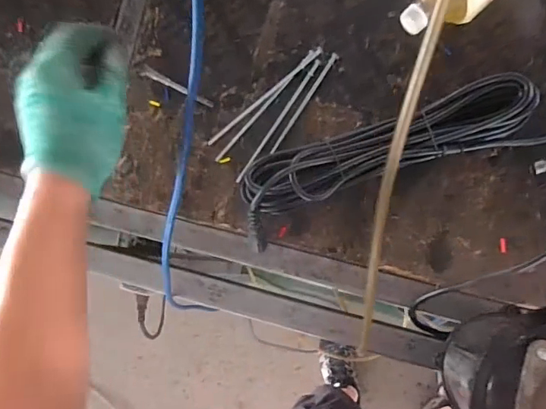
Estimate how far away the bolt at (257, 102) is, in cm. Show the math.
Opposite edges: (209, 146), (320, 48)
Real size ≈ 19.4 cm
Size in the image = sqrt((320 - 209)^2 + (146 - 48)^2) = 148 px
Focal length ≈ 450 px
Distance from the camera = focal length * real size / size in the image = 450 * 19.4 / 148 = 59.0 cm
